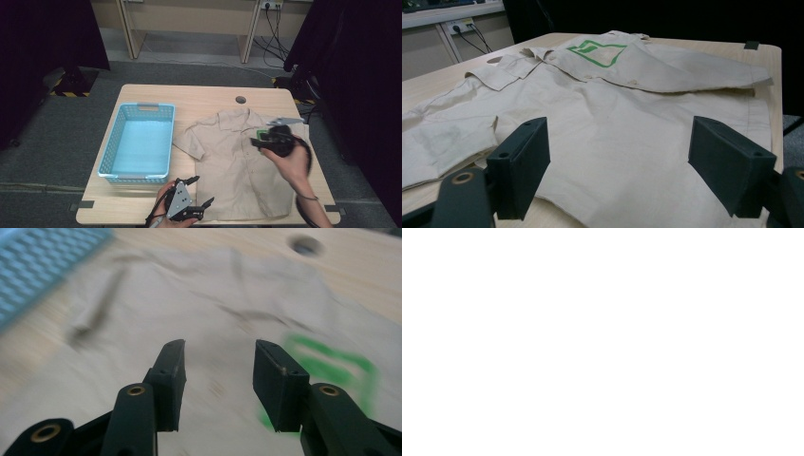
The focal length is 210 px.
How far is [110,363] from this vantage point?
243mm

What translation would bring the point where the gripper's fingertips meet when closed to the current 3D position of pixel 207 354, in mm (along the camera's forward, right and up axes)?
(132, -1, -7)

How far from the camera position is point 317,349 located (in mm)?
242

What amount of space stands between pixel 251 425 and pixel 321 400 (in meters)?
0.16

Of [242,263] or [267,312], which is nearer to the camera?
[267,312]

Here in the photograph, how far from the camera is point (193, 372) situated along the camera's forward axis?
23.4 cm

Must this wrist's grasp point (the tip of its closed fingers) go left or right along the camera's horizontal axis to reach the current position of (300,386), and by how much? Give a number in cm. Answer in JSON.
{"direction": "right", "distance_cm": 2.5}

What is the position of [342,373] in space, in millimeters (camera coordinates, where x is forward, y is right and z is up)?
(226, 157, -35)

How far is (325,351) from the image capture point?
0.24 m

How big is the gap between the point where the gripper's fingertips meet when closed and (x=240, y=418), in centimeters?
12.3

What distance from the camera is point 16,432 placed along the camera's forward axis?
212mm

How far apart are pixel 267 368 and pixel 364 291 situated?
29.0cm

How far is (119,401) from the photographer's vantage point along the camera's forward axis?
0.06m

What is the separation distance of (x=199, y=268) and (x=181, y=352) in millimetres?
250

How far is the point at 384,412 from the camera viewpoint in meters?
0.21

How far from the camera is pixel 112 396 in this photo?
0.737 ft

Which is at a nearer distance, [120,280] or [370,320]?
[370,320]

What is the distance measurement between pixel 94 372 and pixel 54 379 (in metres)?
0.05

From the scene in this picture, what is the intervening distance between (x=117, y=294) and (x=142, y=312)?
5.2 cm

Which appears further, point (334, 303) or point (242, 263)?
point (242, 263)

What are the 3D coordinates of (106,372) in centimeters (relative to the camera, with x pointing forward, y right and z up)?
(23.8, -11.0, -3.6)

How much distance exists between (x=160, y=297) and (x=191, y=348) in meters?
0.09

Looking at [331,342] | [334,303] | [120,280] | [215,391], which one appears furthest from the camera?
[120,280]

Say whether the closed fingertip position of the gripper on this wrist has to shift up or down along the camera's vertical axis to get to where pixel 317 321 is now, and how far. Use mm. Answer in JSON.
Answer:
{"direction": "up", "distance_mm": 32}

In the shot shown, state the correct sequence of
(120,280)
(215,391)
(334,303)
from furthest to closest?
(120,280)
(334,303)
(215,391)

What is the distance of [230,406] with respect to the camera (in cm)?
21.4

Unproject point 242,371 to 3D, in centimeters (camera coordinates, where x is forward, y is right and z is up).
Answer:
(23.2, 4.7, -3.4)
